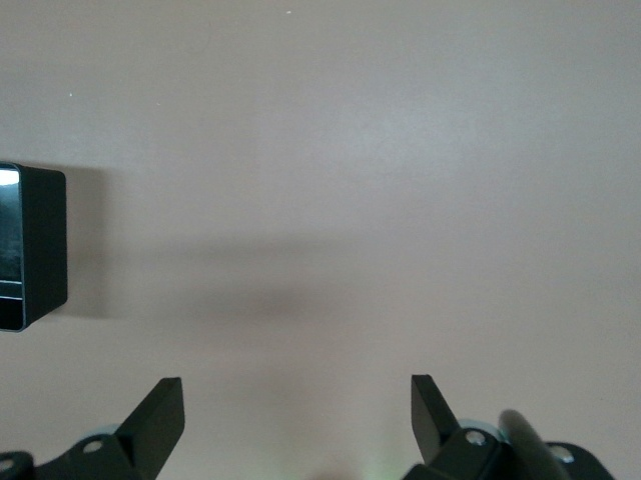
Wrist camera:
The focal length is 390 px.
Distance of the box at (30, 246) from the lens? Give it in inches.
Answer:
Around 21.5 in
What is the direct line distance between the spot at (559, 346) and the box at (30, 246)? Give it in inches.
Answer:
Around 32.5 in
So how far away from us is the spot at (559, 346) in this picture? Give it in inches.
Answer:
Around 24.8 in
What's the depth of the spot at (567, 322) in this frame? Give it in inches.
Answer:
Around 24.5 in
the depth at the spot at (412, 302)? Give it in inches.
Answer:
Around 24.8 in
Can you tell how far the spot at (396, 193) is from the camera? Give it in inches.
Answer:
Around 23.8 in
